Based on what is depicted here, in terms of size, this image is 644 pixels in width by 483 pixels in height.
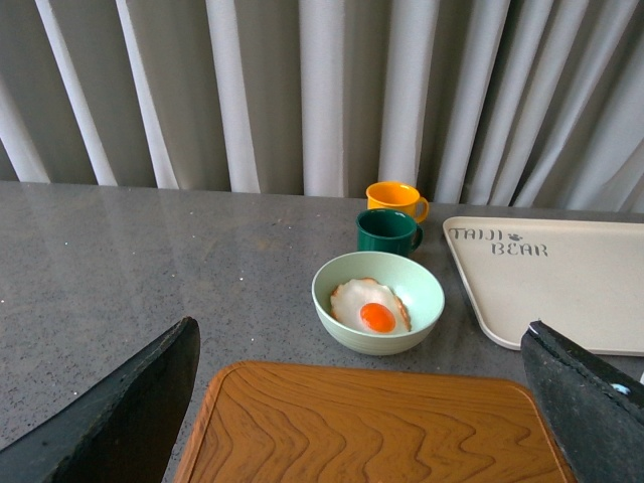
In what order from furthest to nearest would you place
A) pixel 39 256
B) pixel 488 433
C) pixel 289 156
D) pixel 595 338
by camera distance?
pixel 289 156 > pixel 39 256 > pixel 595 338 > pixel 488 433

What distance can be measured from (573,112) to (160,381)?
67.8 centimetres

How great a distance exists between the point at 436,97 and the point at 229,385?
508mm

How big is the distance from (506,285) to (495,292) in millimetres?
24

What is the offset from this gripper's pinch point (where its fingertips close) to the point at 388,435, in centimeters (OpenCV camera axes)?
(4.4, 12.6, 21.0)

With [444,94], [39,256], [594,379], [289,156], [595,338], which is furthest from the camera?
[289,156]

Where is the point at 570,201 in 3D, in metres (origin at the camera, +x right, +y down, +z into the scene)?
(0.428, -0.078, 0.685)

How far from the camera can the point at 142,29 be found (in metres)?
0.54

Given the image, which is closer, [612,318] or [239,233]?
[612,318]

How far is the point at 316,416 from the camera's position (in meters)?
0.32

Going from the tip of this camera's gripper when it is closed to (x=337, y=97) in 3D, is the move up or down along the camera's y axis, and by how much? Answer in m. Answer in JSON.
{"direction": "up", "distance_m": 0.240}

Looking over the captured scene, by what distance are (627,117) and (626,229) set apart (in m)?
0.17

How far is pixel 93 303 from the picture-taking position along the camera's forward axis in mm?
457

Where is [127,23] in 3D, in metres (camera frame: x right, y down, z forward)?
(-0.259, -0.299, 0.532)

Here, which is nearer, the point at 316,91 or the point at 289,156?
the point at 316,91

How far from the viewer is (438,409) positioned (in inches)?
13.07

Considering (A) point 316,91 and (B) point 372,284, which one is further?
(A) point 316,91

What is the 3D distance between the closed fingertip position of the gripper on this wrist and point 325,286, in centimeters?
32.0

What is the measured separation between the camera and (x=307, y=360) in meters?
0.39

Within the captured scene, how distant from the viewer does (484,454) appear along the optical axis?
0.30 metres

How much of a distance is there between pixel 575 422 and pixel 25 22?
0.81 metres

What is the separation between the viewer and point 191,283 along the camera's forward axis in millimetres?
488

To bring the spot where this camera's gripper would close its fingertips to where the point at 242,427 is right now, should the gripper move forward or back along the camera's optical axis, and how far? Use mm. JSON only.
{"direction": "forward", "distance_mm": 212}

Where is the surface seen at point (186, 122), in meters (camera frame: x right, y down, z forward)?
(-0.220, -0.204, 0.654)

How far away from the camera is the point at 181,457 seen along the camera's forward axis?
30.0 cm

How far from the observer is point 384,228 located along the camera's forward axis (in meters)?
0.53

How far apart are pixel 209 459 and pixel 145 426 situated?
0.827ft
